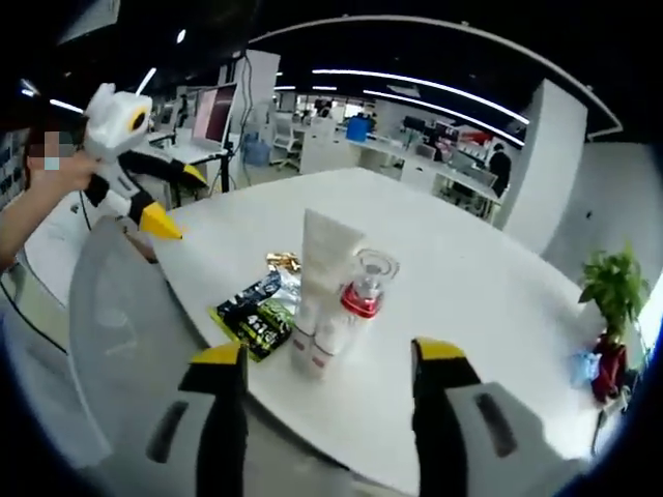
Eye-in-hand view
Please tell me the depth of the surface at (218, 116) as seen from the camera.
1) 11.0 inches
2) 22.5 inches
2) 22.5 inches
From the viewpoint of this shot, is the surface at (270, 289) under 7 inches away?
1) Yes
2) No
2) No
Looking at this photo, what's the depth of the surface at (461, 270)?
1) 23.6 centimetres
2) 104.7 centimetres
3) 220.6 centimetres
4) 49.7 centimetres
4) 49.7 centimetres
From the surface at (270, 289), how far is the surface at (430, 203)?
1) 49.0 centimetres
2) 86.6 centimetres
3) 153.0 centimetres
2) 86.6 centimetres
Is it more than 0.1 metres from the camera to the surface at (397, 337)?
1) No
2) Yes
2) Yes
